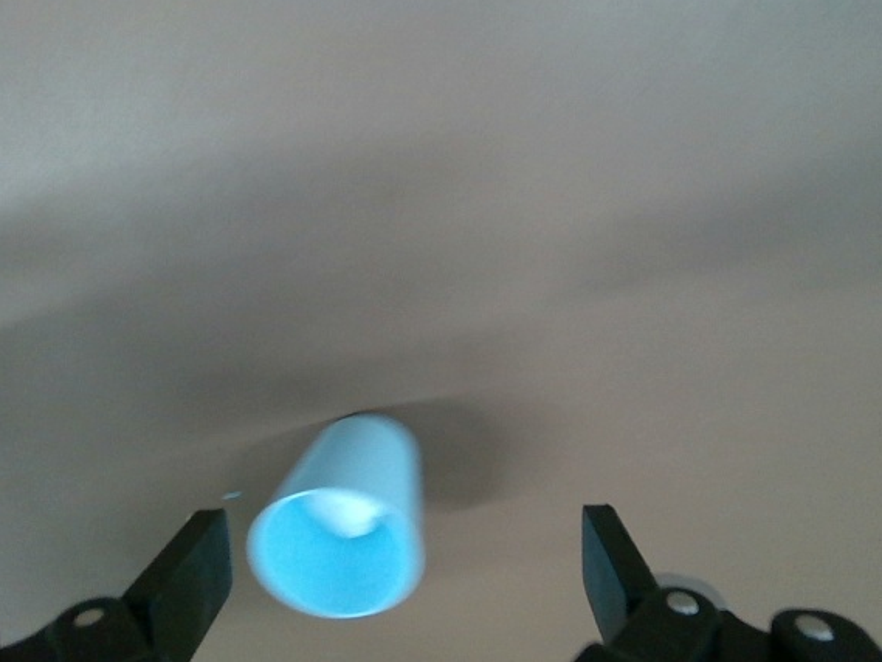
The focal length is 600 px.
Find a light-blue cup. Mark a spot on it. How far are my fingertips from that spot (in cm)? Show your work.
Where the fingertips would meet: pixel (409, 513), depth ~ 16.4 cm
Light-blue cup: pixel (337, 549), depth ~ 30.1 cm
Ahead = object depth - fingertip depth = 30.1 - 16.4 = 13.7 cm
Right of the fingertips ~ -4.5 cm
Down from the fingertips ~ 6.8 cm
Distance = sqrt(ahead**2 + right**2 + down**2) = sqrt(13.7**2 + (-4.5)**2 + 6.8**2) = 15.9 cm
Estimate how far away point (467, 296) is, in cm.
31.9
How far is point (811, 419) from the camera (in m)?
0.331
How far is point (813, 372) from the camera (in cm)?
32.1
